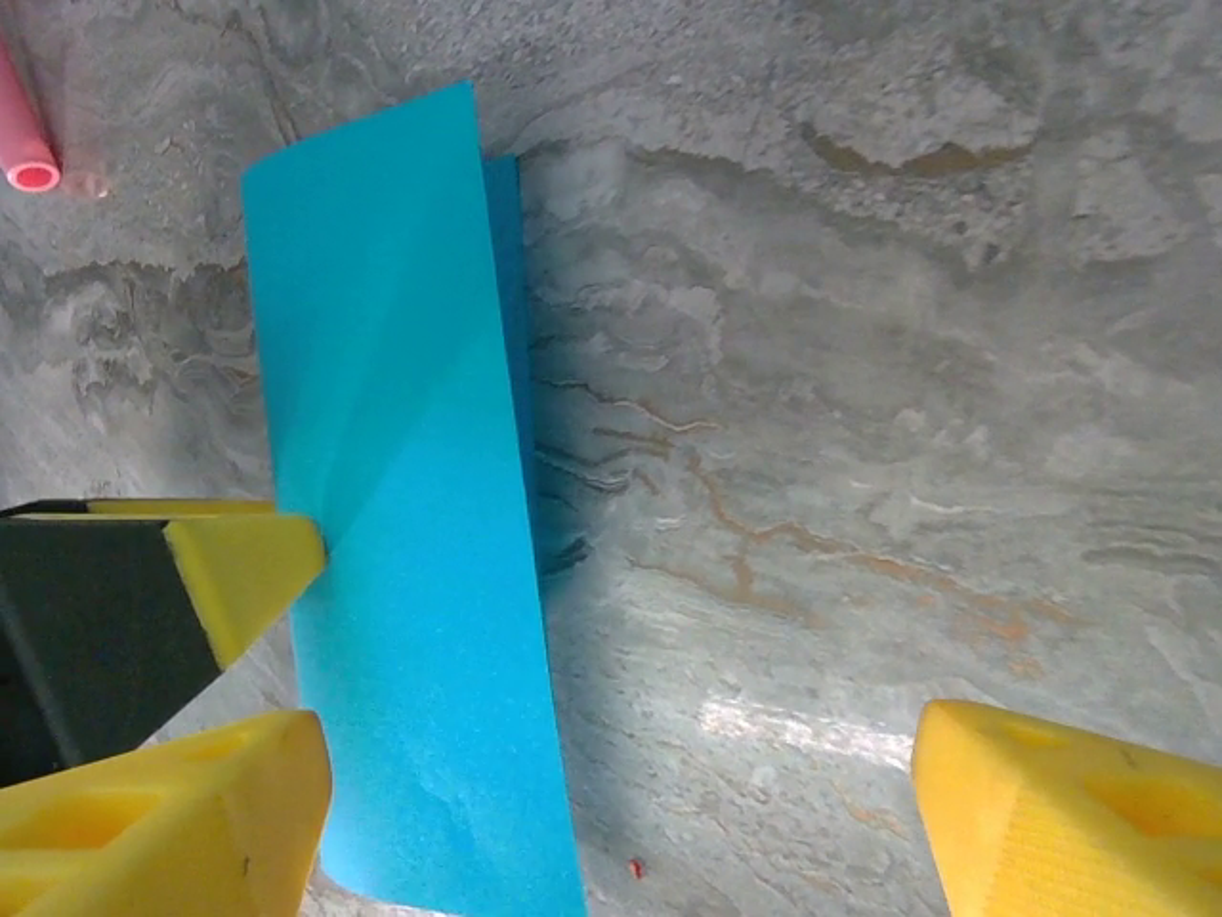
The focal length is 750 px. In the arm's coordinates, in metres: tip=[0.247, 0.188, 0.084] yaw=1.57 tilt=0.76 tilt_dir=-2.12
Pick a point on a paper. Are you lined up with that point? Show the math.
Paper: at (392, 425)
Spot straight below the gripper: (842, 614)
Gap right in the image ≈ -0.101 m
Gap up in the image ≈ 0.039 m
Image right, in the arm's axes = (cos(yaw), sin(yaw)) = (cos(1.57), sin(1.57)) = (0.001, 1.000)
Image up, in the arm's axes = (-sin(yaw), cos(yaw)) = (-1.000, 0.001)
Move = gap right · image right + gap up · image up = -0.101 · (0.001, 1.000) + 0.039 · (-1.000, 0.001) = (-0.039, -0.101) m
Goal = tip + move = (0.247, 0.188) + (-0.039, -0.101) = (0.208, 0.087) m
Distance to move = √((-0.039)² + (-0.101)²) = 0.108 m
Lined up (within 0.02 m)? 0.108 ≥ 0.02, so no
